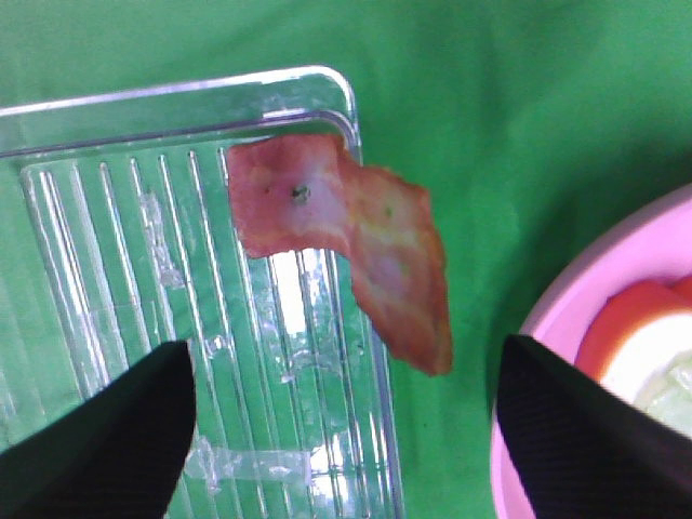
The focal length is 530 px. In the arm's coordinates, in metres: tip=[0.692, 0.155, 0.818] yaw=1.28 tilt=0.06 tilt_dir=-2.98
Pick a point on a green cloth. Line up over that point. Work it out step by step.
Green cloth: pixel (536, 112)
Going straight down, the gripper lands at: (346, 253)
Offset right in the picture ≈ 0.066 m
Offset up in the picture ≈ 0.053 m
Picture right, in the arm's axes = (cos(yaw), sin(yaw)) = (cos(1.28), sin(1.28)) = (0.287, 0.958)
Picture up, in the arm's axes = (-sin(yaw), cos(yaw)) = (-0.958, 0.287)
Move = offset right · picture right + offset up · picture up = 0.066 · (0.287, 0.958) + 0.053 · (-0.958, 0.287) = (-0.032, 0.078) m
Goal = tip + move = (0.692, 0.155) + (-0.032, 0.078) = (0.660, 0.233) m
Length of the move = √((-0.032)² + 0.078²) = 0.084 m
Lined up already (within 0.02 m)? 0.084 ≥ 0.02, so no
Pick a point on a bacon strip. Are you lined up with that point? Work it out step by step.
Bacon strip: pixel (301, 195)
Going straight down, the gripper lands at: (346, 253)
Offset right in the picture ≈ -0.017 m
Offset up in the picture ≈ 0.022 m
Picture right, in the arm's axes = (cos(yaw), sin(yaw)) = (cos(1.28), sin(1.28)) = (0.287, 0.958)
Picture up, in the arm's axes = (-sin(yaw), cos(yaw)) = (-0.958, 0.287)
Move = offset right · picture right + offset up · picture up = -0.017 · (0.287, 0.958) + 0.022 · (-0.958, 0.287) = (-0.026, -0.010) m
Goal = tip + move = (0.692, 0.155) + (-0.026, -0.010) = (0.666, 0.145) m
Length of the move = √((-0.026)² + (-0.010)²) = 0.028 m
Lined up (within 0.02 m)? 0.028 ≥ 0.02, so no
